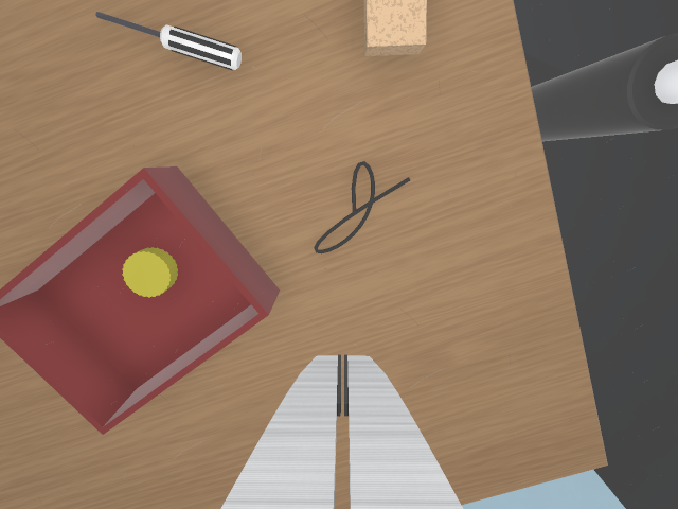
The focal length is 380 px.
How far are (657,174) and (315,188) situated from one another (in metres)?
1.464

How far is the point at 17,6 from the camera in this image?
37.2 cm

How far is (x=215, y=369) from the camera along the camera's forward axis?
18.49 inches

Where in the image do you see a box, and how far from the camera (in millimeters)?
[394,27], 345 millimeters

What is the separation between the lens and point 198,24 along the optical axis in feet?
1.233

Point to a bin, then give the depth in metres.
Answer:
(118, 327), 0.452 metres

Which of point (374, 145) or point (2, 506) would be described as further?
point (2, 506)

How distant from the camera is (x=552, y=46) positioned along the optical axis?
1213mm

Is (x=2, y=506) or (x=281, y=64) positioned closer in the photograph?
(x=281, y=64)

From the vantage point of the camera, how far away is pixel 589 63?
48.23 inches

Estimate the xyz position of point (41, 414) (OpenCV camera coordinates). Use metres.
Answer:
(-0.384, 0.206, 0.485)

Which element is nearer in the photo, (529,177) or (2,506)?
(529,177)

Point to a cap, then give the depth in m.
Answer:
[149, 271], 0.414 m

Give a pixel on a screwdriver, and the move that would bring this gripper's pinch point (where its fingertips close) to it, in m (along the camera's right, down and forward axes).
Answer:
(189, 44), offset (-0.146, -0.241, 0.224)

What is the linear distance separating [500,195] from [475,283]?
0.343 ft

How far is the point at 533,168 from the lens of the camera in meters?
0.410

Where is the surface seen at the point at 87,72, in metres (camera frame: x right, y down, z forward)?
(-0.259, -0.187, 0.386)

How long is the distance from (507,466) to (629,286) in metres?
1.265

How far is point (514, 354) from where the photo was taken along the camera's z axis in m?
0.465

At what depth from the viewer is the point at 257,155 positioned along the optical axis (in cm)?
40.7

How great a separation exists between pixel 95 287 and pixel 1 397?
0.207 meters
